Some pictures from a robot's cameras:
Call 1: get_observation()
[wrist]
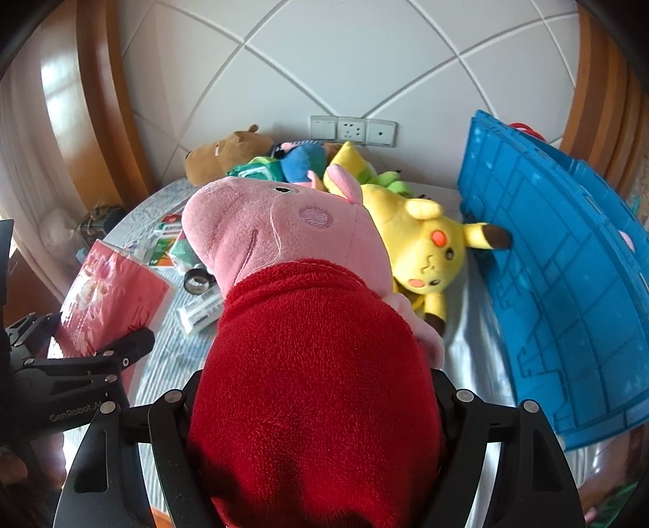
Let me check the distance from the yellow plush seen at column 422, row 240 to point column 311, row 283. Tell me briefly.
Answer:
Somewhere around 298mm.
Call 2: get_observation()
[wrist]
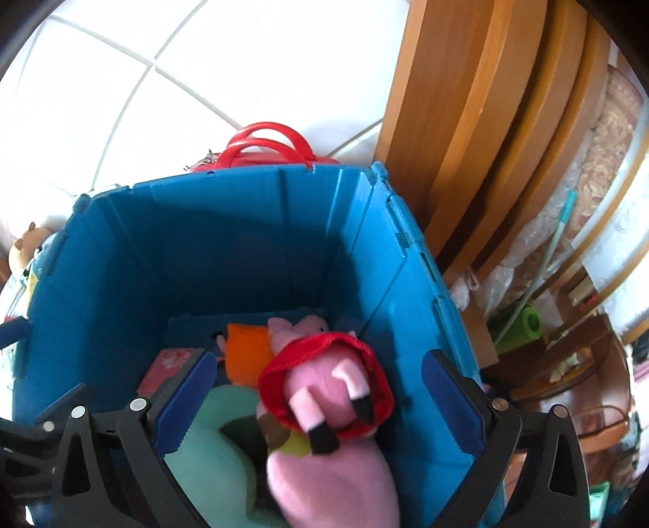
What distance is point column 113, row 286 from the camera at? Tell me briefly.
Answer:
269mm, roughly.
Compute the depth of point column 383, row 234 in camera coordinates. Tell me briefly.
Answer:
About 250mm.
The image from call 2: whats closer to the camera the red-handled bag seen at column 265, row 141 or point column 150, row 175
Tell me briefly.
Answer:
the red-handled bag seen at column 265, row 141
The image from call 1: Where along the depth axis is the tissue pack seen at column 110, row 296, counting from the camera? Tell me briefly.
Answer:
122mm or so.
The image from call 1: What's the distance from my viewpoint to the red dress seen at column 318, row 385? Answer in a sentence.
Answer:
The camera is 60mm from the red dress seen at column 318, row 385.
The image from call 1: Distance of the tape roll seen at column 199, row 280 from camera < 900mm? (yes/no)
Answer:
yes
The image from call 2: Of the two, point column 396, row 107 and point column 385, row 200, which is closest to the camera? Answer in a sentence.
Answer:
The nearer one is point column 385, row 200.
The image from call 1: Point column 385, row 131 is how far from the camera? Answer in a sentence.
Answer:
That's 631mm.
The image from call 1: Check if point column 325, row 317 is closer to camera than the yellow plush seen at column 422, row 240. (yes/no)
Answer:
yes
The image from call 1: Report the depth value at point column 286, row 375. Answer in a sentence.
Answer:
The camera is 62mm from point column 286, row 375.
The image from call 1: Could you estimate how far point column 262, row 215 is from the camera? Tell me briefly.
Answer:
100mm, roughly.
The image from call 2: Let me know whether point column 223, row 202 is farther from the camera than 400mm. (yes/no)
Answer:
no
